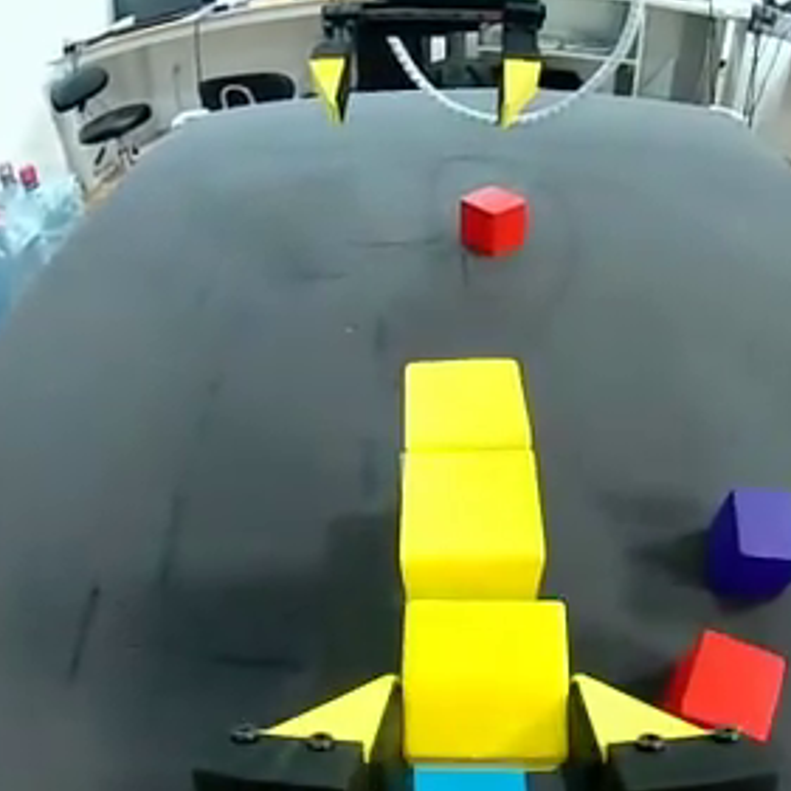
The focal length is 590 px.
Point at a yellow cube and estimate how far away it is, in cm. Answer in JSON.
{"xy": [485, 665], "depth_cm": 10.7}
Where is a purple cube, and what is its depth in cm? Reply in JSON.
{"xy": [758, 547], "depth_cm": 19.2}
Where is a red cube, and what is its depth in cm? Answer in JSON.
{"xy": [496, 220], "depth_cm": 33.4}
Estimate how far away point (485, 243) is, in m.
0.347
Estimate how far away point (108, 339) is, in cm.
30.3
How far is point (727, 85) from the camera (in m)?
2.075
